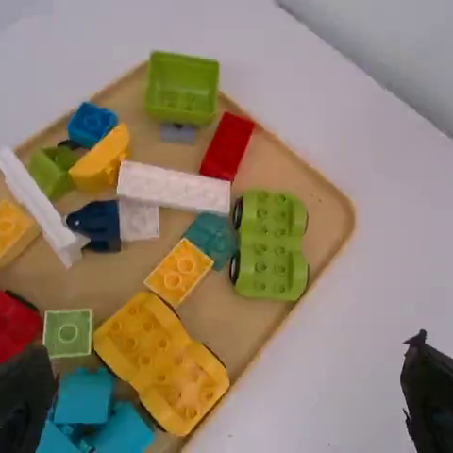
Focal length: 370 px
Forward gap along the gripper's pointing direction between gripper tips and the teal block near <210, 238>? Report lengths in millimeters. 207
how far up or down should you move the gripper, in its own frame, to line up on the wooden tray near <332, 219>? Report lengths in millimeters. 73 down
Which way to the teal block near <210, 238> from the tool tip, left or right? left
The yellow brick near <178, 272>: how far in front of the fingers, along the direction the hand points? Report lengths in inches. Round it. 7
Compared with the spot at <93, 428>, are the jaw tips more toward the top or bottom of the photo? top
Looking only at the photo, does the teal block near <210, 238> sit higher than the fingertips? yep
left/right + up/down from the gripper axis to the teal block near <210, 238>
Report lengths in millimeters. 14 left, then 71 down
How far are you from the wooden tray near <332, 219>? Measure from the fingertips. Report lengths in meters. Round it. 0.28
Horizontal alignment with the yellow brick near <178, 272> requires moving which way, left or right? left
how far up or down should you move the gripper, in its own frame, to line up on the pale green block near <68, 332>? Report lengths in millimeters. 106 down
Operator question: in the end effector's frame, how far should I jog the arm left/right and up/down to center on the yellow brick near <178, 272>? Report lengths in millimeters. 38 left, then 84 down
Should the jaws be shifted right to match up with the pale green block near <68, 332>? nope
